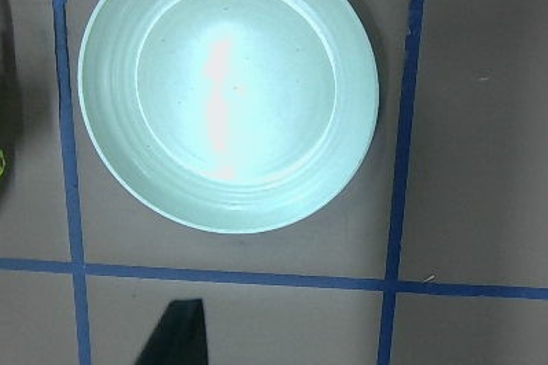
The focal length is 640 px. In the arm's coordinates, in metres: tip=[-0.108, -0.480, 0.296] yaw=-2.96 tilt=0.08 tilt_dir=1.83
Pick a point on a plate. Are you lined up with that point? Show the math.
Plate: pixel (228, 73)
Where the gripper would land: (375, 95)
Error right in the picture ~ -0.098 m
Error up in the picture ~ 0.014 m
Picture right, in the arm's axes = (cos(yaw), sin(yaw)) = (cos(-2.96), sin(-2.96)) = (-0.984, -0.181)
Picture up, in the arm's axes = (-sin(yaw), cos(yaw)) = (0.181, -0.984)
Move = error right * picture right + error up * picture up = -0.098 * (-0.984, -0.181) + 0.014 * (0.181, -0.984) = (0.099, 0.004) m
New position = tip + move = (-0.108, -0.480) + (0.099, 0.004) = (-0.009, -0.476) m
Distance to move = sqrt(0.099**2 + 0.004**2) = 0.099 m
Lined up (within 0.02 m)? 0.099 >= 0.02, so no
